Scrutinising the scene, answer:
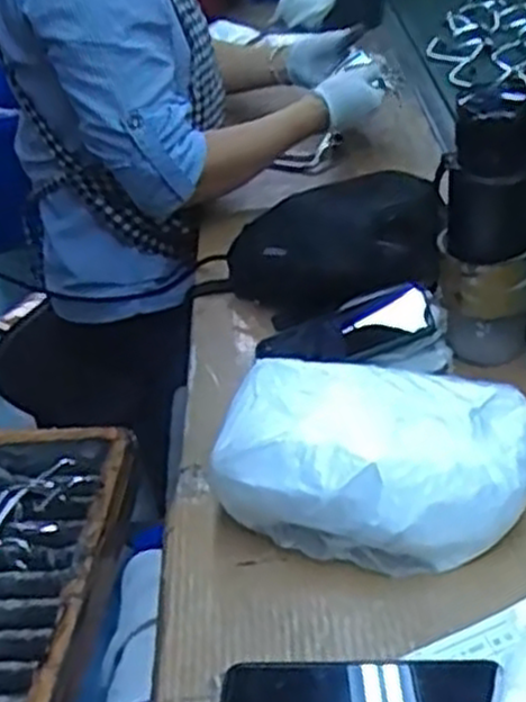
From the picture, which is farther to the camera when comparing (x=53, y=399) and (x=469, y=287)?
(x=53, y=399)

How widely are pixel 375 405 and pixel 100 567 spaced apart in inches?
16.62

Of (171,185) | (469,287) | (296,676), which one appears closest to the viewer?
(296,676)

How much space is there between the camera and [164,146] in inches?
36.68

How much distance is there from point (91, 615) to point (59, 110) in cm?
53.9

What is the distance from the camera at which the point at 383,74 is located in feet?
3.630

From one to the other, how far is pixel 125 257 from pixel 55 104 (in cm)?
20.2

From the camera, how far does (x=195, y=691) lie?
1.770ft

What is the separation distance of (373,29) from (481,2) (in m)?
0.226

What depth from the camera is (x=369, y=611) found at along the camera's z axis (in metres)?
0.559

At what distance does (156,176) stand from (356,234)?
251mm

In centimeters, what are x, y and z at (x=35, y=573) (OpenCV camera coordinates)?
(-23.2, 22.7, 92.0)

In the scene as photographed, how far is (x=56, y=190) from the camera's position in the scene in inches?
42.18

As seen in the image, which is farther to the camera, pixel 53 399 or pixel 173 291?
pixel 53 399

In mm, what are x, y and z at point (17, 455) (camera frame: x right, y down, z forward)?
(-286, 121, 1047)

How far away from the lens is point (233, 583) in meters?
0.599

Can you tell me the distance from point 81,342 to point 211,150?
0.422 meters

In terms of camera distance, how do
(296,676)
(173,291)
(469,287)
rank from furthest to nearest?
(173,291), (469,287), (296,676)

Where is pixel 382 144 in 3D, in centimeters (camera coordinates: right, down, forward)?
(15.4, -26.6, 109.4)

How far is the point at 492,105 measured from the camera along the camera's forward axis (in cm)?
61.3

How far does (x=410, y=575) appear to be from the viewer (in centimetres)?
58.0

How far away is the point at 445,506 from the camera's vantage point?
565 millimetres

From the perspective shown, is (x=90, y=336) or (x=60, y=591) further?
(x=90, y=336)
